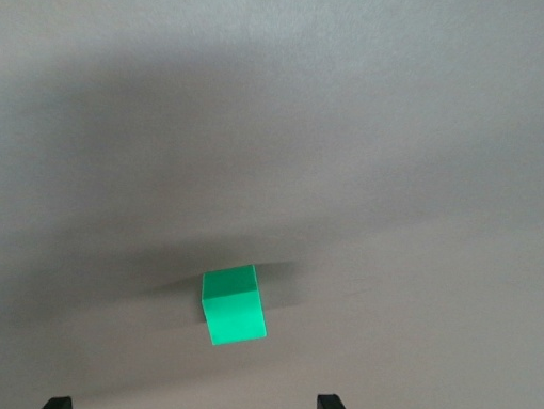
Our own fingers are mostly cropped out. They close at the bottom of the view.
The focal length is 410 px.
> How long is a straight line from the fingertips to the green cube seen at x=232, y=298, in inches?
roughly 3.9 in
